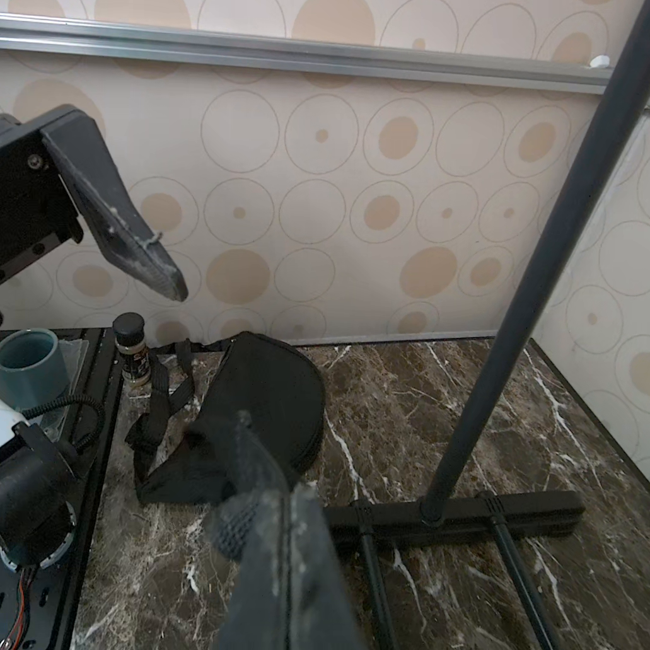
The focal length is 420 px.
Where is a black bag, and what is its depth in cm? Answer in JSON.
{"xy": [266, 381], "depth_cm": 62.5}
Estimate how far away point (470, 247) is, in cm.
73.3
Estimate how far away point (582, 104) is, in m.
0.618
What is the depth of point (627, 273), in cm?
63.4
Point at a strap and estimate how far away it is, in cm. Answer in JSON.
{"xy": [149, 428], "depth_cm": 51.8}
